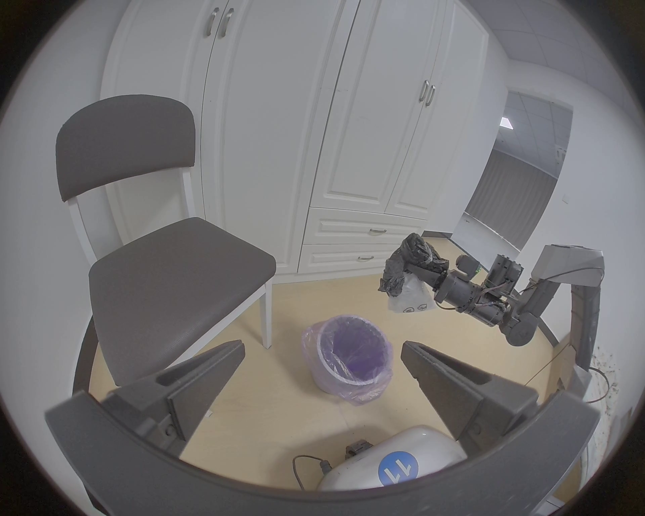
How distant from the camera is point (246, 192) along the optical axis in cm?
56.7

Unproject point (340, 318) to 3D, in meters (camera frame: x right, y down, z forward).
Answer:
(0.060, 0.198, 0.547)

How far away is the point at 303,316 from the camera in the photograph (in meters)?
0.797

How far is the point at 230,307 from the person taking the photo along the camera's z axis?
0.286 meters

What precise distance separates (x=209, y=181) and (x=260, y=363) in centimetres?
67.7

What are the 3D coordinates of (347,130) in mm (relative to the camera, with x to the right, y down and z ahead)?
(92, -460, 537)

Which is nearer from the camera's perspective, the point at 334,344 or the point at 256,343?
the point at 334,344

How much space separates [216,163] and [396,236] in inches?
37.66

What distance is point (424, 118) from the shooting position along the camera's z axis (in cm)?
56.8

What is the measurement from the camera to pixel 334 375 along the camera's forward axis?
0.390m

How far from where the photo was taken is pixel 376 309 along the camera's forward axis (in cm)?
92.2

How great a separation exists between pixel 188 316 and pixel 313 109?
652mm

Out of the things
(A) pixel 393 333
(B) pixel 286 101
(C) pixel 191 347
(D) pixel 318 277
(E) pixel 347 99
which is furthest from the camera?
(D) pixel 318 277

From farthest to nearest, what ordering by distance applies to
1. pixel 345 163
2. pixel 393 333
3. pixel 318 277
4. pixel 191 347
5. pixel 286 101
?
pixel 318 277 → pixel 393 333 → pixel 345 163 → pixel 286 101 → pixel 191 347

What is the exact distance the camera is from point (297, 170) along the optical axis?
1.900 ft

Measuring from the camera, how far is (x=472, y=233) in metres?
3.009

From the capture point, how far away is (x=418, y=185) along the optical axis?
2.614 ft

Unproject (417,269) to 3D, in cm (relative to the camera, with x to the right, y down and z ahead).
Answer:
(17.7, 2.1, 29.9)

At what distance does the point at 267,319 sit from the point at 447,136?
115.8 cm

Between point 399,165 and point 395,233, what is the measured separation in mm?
398

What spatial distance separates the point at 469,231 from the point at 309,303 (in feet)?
13.224

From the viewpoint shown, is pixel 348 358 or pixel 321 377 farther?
pixel 348 358

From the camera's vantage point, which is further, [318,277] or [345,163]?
[318,277]
